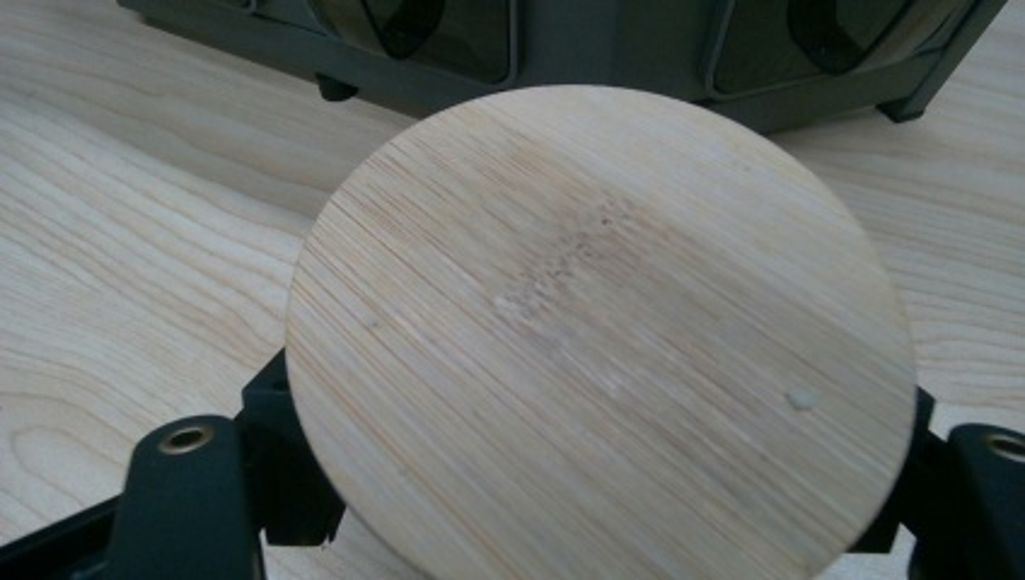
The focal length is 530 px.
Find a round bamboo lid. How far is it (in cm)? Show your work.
Position in the image: (598, 327)
Edge pixels: (286, 332), (910, 332)
Size in the image = 910 - 286 = 624 px
Actual size ≈ 8.2 cm
Depth = focal length * actual size / size in the image = 530 * 8.2 / 624 = 7.0 cm
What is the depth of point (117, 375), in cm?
15.7
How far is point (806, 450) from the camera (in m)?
0.06
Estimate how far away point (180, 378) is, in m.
0.16
